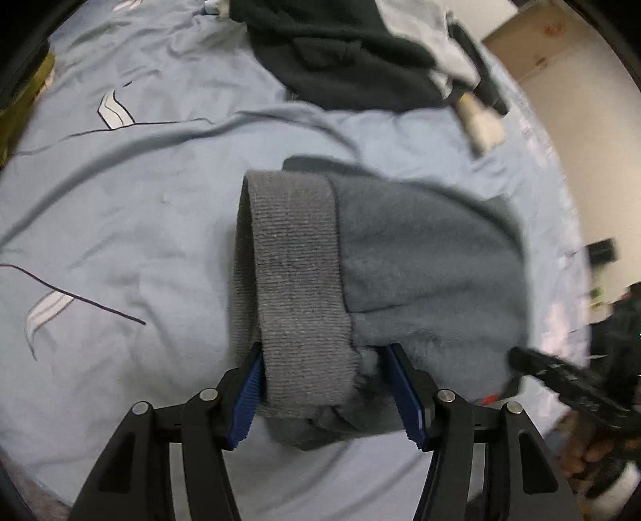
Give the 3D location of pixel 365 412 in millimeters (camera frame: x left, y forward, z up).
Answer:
(-22, 115, -70)

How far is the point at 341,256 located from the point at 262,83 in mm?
219

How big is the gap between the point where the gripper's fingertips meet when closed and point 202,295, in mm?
87

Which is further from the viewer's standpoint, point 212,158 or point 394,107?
point 394,107

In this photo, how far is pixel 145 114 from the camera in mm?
150

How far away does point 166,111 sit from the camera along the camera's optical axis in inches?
6.22

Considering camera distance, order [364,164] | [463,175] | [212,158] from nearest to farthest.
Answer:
[212,158], [364,164], [463,175]

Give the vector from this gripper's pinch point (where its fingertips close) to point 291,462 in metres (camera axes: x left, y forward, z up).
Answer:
(0.023, 0.014, -0.098)

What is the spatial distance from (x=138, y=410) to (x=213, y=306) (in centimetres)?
10.0

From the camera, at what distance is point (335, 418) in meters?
0.118

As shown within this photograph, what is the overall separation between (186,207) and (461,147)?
336 mm

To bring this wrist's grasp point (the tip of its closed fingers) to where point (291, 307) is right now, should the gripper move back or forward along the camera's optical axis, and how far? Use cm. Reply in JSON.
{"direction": "back", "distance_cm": 2.3}

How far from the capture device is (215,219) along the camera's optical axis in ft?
0.535

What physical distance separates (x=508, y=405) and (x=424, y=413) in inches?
1.35

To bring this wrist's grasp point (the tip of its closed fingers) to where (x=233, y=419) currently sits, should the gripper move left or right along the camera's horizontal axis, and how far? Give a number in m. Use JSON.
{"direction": "left", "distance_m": 0.028}

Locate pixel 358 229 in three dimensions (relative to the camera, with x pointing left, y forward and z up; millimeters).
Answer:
(-17, 115, 24)

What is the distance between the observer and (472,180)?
27.2 cm

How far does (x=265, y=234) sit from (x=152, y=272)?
10.0 cm

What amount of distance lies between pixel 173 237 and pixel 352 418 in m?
0.164

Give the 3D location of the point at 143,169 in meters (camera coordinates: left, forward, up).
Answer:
(0.147, 0.147, 0.091)

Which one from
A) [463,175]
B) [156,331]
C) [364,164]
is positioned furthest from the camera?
[463,175]

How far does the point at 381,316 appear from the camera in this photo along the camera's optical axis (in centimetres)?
11.6

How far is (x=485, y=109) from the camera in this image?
0.266 meters

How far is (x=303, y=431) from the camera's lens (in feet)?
0.427

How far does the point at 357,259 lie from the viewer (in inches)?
4.51

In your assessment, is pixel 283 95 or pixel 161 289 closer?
pixel 161 289

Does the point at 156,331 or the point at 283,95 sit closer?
the point at 156,331
